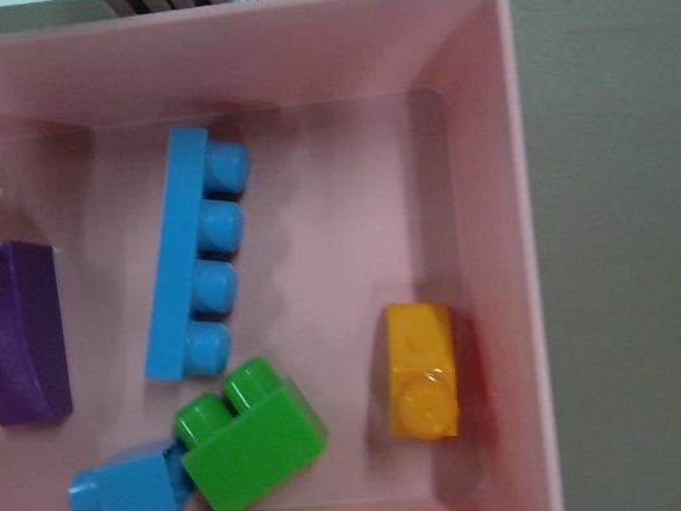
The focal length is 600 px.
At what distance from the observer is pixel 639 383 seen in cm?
31.5

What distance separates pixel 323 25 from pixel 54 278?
202mm

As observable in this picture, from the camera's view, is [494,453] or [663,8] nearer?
[494,453]

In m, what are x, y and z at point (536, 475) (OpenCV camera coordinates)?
(0.075, 0.084, 0.229)

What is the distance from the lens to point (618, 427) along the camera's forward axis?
0.31 m

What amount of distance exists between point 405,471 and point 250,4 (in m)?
0.24

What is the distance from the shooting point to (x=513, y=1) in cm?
33.2

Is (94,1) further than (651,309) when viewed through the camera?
Yes

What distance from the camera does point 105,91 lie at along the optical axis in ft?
0.97

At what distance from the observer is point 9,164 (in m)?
0.34

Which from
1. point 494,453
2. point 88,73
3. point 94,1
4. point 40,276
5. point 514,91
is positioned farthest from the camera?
point 94,1

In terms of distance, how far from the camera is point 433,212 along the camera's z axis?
0.33 m

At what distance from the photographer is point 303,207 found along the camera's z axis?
1.079ft

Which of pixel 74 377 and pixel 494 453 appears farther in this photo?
pixel 74 377

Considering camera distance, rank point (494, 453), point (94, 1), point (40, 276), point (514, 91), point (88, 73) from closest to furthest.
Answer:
point (514, 91) → point (88, 73) → point (494, 453) → point (40, 276) → point (94, 1)

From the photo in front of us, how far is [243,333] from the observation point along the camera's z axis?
0.33m

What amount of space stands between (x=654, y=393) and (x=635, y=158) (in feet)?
0.41

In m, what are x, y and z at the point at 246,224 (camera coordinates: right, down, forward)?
(-0.052, -0.017, 0.330)

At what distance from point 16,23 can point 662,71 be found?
36.4cm

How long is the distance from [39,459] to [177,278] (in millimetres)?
136

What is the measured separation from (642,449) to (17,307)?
0.33 m

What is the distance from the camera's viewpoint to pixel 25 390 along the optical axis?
29.9cm

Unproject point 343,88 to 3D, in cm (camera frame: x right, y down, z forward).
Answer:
(0.1, -8.9, 32.0)
